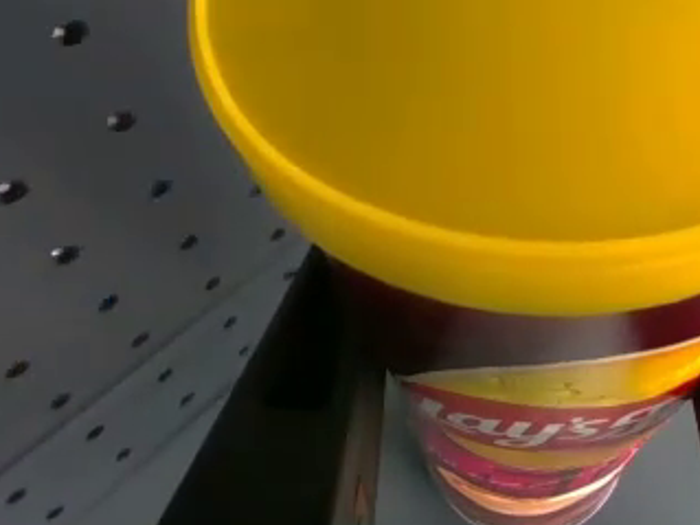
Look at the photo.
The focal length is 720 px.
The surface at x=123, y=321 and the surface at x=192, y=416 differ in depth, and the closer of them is the surface at x=123, y=321.
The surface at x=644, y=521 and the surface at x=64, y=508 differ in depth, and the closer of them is the surface at x=644, y=521.
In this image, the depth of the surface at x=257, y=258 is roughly 243 mm.
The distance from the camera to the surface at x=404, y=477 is 243 mm.
